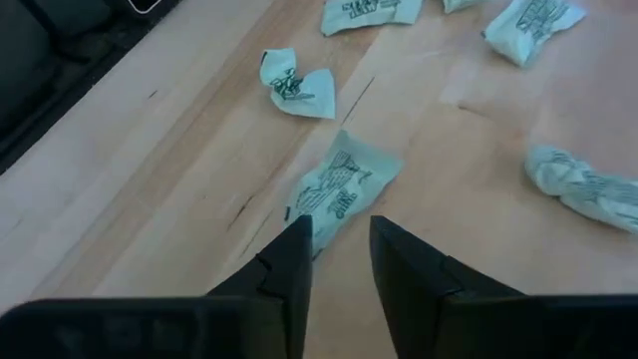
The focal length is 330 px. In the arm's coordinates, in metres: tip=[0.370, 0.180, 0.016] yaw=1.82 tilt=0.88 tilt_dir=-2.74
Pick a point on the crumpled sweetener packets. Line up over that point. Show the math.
Crumpled sweetener packets: at (337, 189)
Spot straight below the gripper: (353, 252)
Error right in the image: about -0.005 m
Error up in the image: about 0.025 m
Image right, in the arm's axes = (cos(yaw), sin(yaw)) = (cos(1.82), sin(1.82)) = (-0.247, 0.969)
Image up, in the arm's axes = (-sin(yaw), cos(yaw)) = (-0.969, -0.247)
Move = error right * image right + error up * image up = -0.005 * (-0.247, 0.969) + 0.025 * (-0.969, -0.247) = (-0.023, -0.011) m
Goal = tip + move = (0.370, 0.180) + (-0.023, -0.011) = (0.347, 0.169) m
Distance to move = sqrt((-0.023)^2 + (-0.011)^2) = 0.025 m
Lined up already (within 0.02 m)? 0.025 >= 0.02, so no
